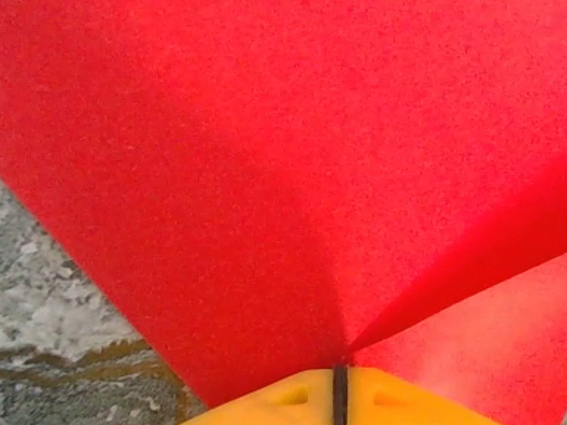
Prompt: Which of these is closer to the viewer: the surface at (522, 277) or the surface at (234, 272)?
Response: The surface at (234, 272) is nearer the lens.

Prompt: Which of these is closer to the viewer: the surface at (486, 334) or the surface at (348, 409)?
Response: The surface at (348, 409) is nearer the lens.

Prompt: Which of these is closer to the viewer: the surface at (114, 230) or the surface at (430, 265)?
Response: The surface at (114, 230) is nearer the lens.

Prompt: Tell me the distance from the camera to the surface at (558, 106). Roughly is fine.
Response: Close to 94 mm.

